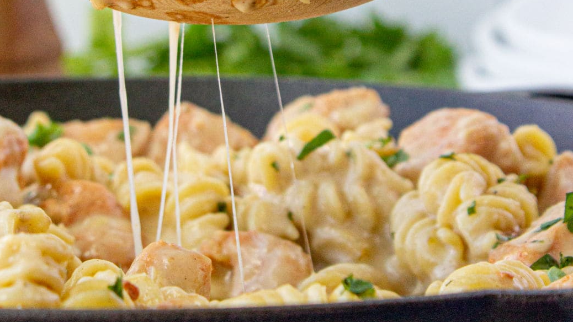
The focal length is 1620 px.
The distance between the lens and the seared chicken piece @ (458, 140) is 48.5 cm.
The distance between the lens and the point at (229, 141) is 52.3 cm.
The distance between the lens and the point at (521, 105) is 52.6 cm.
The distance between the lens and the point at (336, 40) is 75.2 cm.
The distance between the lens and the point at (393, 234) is 46.3 cm.
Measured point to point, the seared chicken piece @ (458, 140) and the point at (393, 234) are 3.9 cm apart.
